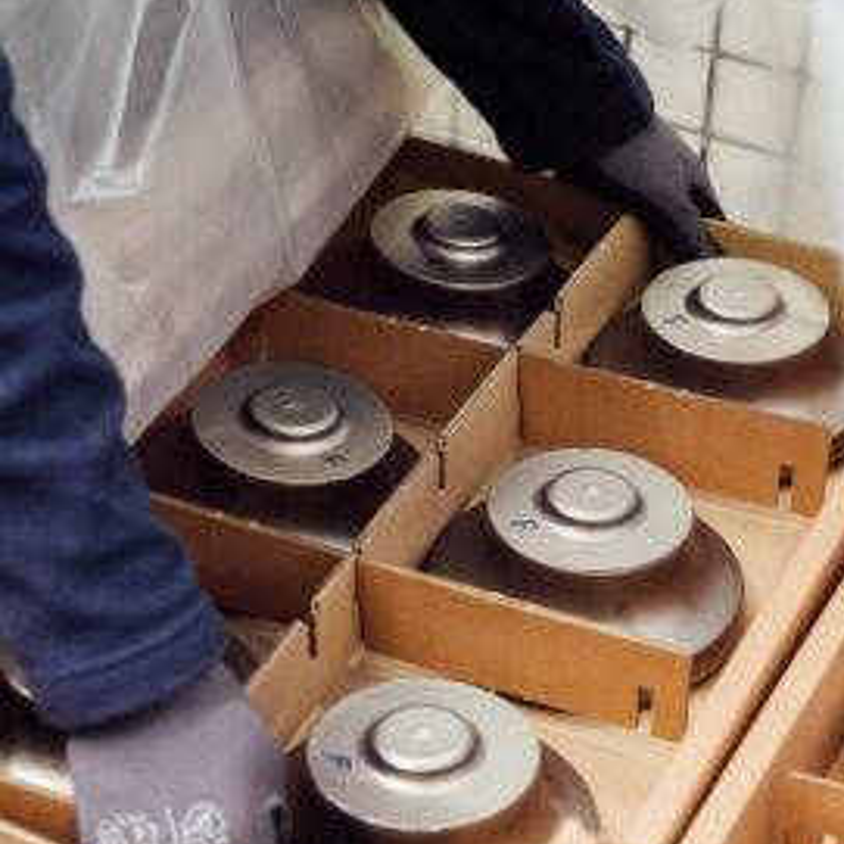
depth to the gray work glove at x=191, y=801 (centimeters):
169.5
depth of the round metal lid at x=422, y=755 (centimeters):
180.9
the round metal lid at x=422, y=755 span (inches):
4.9
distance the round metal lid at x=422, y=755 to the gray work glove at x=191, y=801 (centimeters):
15.9
